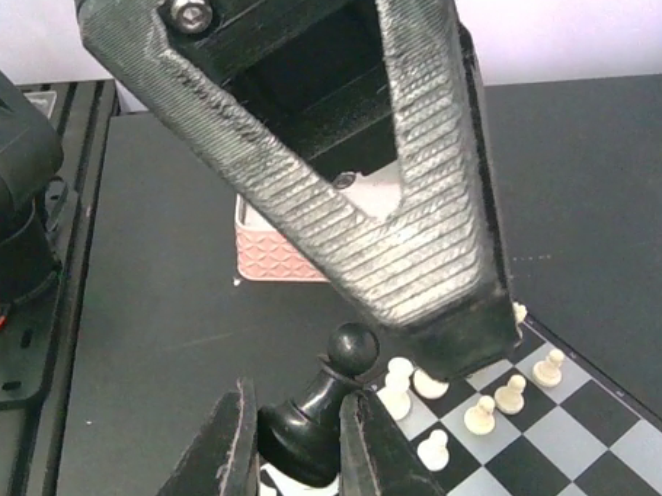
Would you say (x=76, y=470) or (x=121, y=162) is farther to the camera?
(x=121, y=162)

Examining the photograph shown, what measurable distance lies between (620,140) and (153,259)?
459 mm

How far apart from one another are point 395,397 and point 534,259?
0.614 feet

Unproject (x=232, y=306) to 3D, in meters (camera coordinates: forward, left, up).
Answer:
(0.395, 0.069, -0.040)

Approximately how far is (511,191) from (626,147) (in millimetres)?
149

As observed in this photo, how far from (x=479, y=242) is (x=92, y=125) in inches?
21.76

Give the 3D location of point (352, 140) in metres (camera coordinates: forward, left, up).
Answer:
(0.128, -0.005, 0.024)

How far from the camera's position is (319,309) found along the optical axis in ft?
1.31

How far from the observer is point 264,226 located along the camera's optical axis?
0.39m

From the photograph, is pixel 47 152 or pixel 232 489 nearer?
pixel 232 489

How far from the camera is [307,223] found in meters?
0.09

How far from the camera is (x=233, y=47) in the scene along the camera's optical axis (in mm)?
101

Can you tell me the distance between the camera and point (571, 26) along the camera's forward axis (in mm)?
699

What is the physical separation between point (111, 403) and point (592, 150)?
1.576 ft

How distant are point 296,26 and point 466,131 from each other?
0.04 meters

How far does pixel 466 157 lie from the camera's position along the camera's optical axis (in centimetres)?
8.2

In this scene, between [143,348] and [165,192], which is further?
[165,192]

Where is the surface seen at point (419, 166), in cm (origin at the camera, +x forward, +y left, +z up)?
(8.3, -1.3, 1.2)

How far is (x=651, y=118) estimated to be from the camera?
0.61 m

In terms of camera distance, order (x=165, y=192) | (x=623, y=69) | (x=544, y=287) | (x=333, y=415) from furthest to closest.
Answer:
1. (x=623, y=69)
2. (x=165, y=192)
3. (x=544, y=287)
4. (x=333, y=415)

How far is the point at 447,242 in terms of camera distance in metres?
0.08

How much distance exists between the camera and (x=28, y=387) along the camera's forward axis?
328mm

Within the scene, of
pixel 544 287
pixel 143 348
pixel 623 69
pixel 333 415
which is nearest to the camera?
pixel 333 415
